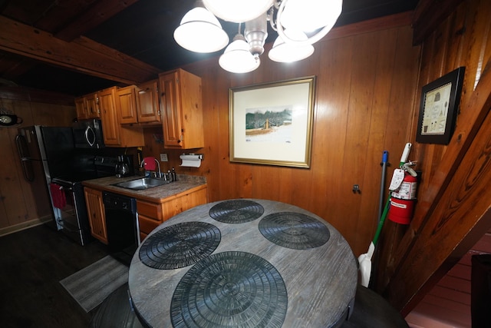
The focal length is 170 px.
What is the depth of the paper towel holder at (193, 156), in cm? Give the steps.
Endpoints: (180, 156), (203, 156)
Physical size: about 29.6 cm
Apparent size = 203 - 180 = 23 px
Depth = focal length * physical size / apparent size = 170 * 29.6 / 23 = 218.8 cm
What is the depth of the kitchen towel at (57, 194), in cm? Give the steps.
Endpoints: (55, 183), (61, 209)
Physical size: about 36.5 cm
Apparent size = sqrt((61 - 55)^2 + (209 - 183)^2) = 27 px
Depth = focal length * physical size / apparent size = 170 * 36.5 / 27 = 229.8 cm
